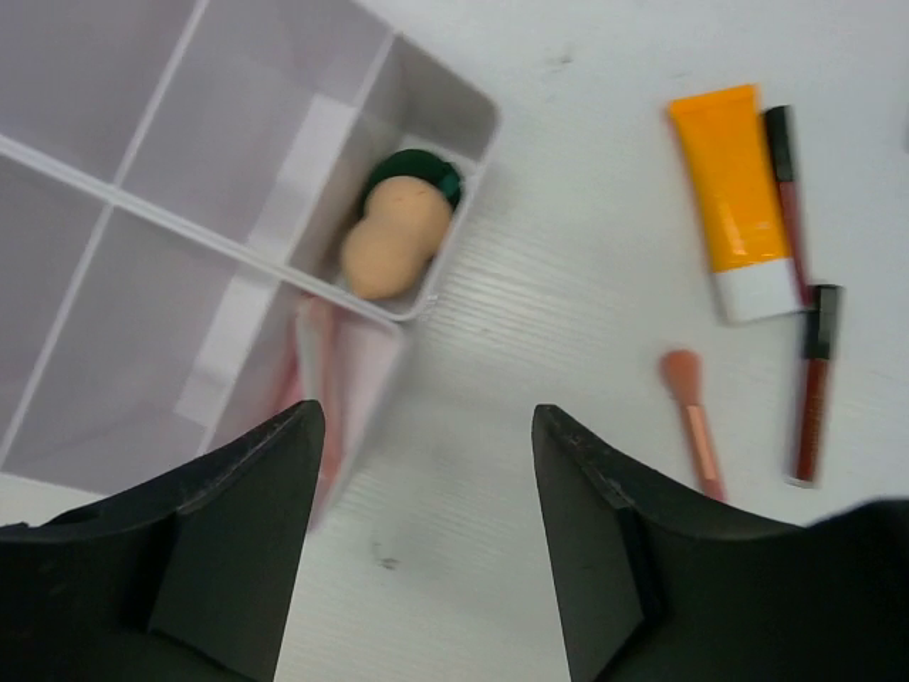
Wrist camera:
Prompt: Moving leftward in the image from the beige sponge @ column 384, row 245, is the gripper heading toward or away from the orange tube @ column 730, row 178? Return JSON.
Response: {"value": "away from"}

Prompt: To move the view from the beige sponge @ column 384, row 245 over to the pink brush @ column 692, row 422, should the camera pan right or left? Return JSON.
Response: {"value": "right"}

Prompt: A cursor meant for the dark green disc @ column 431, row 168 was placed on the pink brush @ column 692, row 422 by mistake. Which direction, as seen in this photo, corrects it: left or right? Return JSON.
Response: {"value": "left"}

